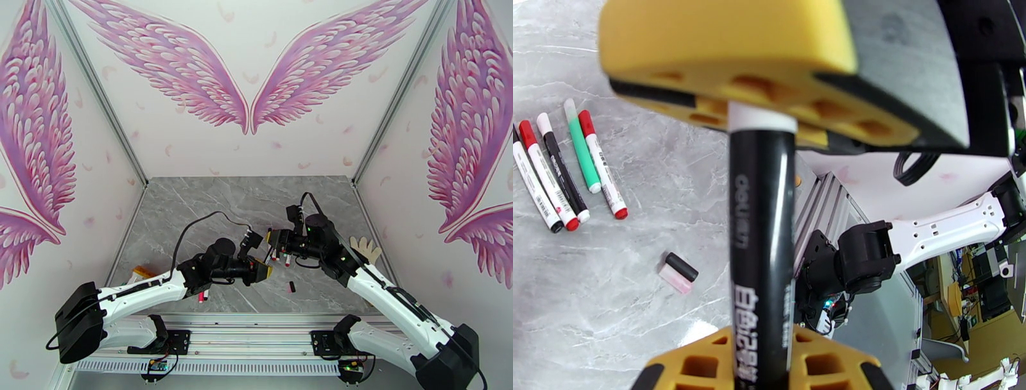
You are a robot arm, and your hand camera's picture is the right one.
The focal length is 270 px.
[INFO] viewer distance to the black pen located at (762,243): 5.2 cm
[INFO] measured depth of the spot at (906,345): 56.3 cm
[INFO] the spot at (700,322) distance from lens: 26.8 cm
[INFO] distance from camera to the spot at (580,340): 17.3 cm
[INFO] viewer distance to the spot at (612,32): 3.1 cm
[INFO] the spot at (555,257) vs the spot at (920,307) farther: The spot at (920,307)
